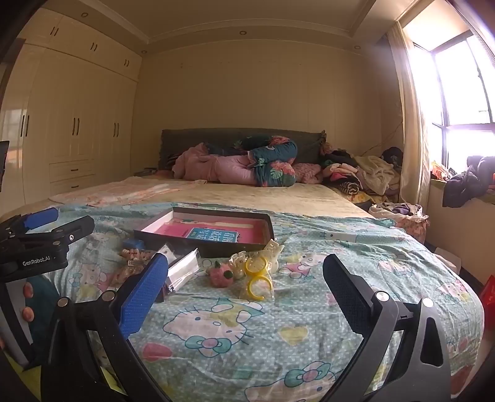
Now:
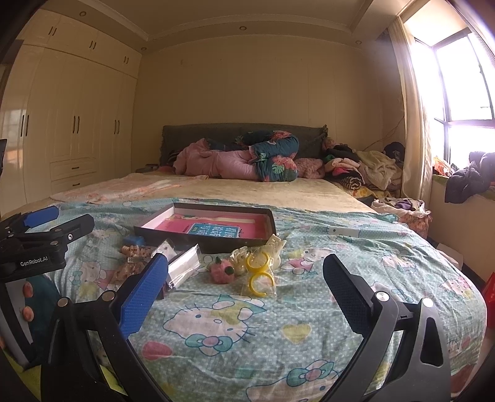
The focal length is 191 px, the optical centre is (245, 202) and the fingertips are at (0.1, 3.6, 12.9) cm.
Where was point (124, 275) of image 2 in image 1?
[124, 278]
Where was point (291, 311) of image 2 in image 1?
[288, 314]
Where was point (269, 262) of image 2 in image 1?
[267, 267]
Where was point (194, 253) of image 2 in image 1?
[193, 257]
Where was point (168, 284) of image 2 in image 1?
[168, 287]
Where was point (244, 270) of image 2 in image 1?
[242, 274]
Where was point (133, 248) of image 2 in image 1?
[133, 251]
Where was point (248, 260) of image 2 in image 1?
[246, 265]
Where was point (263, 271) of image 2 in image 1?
[261, 275]
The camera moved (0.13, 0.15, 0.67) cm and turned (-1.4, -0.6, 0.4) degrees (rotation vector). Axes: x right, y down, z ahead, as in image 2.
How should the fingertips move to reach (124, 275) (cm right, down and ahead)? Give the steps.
Match in image 1: (124, 278)
Lens distortion: too large to triangulate
Estimated depth ~ 23.5 cm
Right of the camera ~ -18.7 cm
Down from the camera ~ 11.3 cm
From the fingertips = (right, down, depth) - fingertips = (-18.7, 11.3, 23.5) - (0.1, 3.6, 12.9) = (-18.8, 7.7, 10.6) cm
Between the fingers? no
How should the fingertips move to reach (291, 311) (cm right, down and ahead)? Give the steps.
Match in image 1: (288, 314)
Lens distortion: too large to triangulate
Estimated depth ~ 21.7 cm
Right of the camera ~ 6.0 cm
Down from the camera ~ 14.3 cm
From the fingertips = (right, down, depth) - fingertips = (6.0, 14.3, 21.7) - (0.1, 3.6, 12.9) = (5.9, 10.7, 8.8) cm
Between the fingers? no
